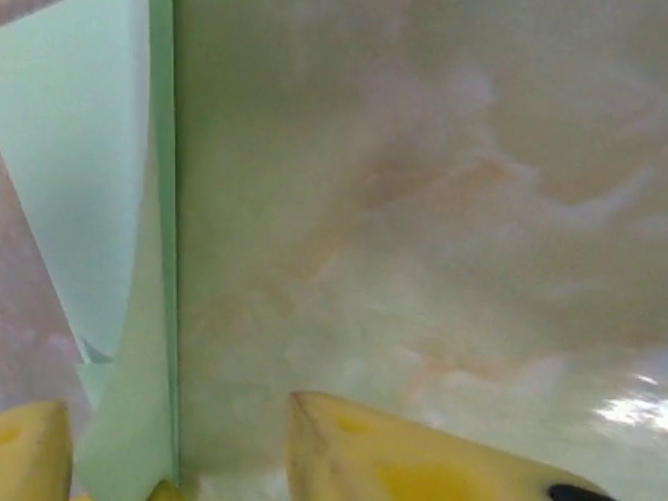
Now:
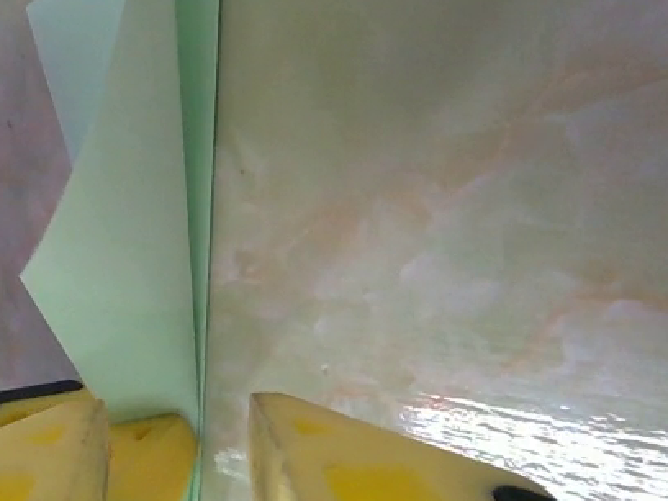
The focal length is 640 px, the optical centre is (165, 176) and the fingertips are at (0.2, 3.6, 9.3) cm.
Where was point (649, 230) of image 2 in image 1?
[462, 309]
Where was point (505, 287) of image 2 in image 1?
[369, 363]
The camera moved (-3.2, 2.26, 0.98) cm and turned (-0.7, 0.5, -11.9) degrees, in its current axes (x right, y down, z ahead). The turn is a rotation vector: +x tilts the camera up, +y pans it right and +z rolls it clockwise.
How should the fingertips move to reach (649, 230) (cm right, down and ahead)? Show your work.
Match in image 1: (462, 309)
Lens distortion: small
Corrected for the turn = (462, 309) rotated by (0.7, -0.5, 11.9) degrees = (422, 358)
Shift in x = 422 - 649 = -227 px
Pixels from centre = 422 - 165 = 257 px
Depth = (focal length × move right - pixels from centre × move ahead) / shift = (640 × (-3.2) - 257 × 0.98) / (-227) = (-2048 - 251.86) / (-227) = -2299.86 / (-227) = 10.1 cm
Right of the camera ≈ 7.8 cm
Down from the camera ≈ 0.9 cm
Offset = (right, down, depth) - fingertips = (7.8, 0.9, 10.1) - (0.2, 3.6, 9.3) = (7.6, -2.7, 0.8) cm
Between the fingers? no
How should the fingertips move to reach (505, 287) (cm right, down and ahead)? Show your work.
Match in image 1: (369, 363)
Lens distortion: small
Corrected for the turn = (369, 363) rotated by (0.7, -0.5, 11.9) degrees = (320, 391)
Shift in x = 320 - 505 = -185 px
Pixels from centre = 320 - 165 = 155 px
Depth = (focal length × move right - pixels from centre × move ahead) / shift = (640 × (-3.2) - 155 × 0.98) / (-185) = (-2048 - 151.9) / (-185) = -2199.9 / (-185) = 11.9 cm
Right of the camera = (x - centre x) × depth / focal length = (505 - 165) × 11.9 / 640 = 6.3 cm
Down from the camera = (y - centre y) × depth / focal length = (287 - 176) × 11.9 / 640 = 2.1 cm
Offset = (right, down, depth) - fingertips = (6.3, 2.1, 11.9) - (0.2, 3.6, 9.3) = (6.1, -1.5, 2.6) cm
Between the fingers? no
